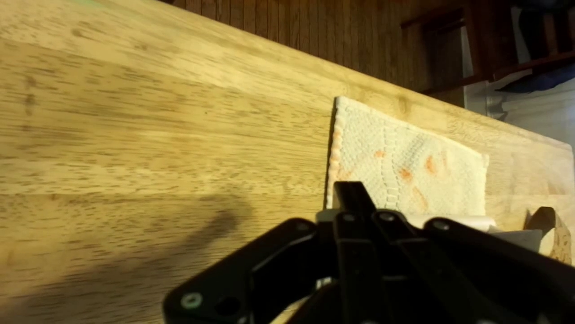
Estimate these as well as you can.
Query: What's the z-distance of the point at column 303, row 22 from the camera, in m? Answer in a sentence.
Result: The estimated depth of the point at column 303, row 22 from the camera is 1.449 m.
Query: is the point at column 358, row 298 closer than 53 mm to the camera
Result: no
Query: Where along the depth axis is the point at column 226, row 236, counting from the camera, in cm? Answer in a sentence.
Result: Looking through the camera, the point at column 226, row 236 is about 18.7 cm away.
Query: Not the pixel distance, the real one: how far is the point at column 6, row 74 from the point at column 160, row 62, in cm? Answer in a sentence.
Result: The real-world distance between the point at column 6, row 74 and the point at column 160, row 62 is approximately 6.3 cm.
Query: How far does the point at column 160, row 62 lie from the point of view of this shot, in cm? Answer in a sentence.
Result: The z-distance from the camera to the point at column 160, row 62 is 17.1 cm.
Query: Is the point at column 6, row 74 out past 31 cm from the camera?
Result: no
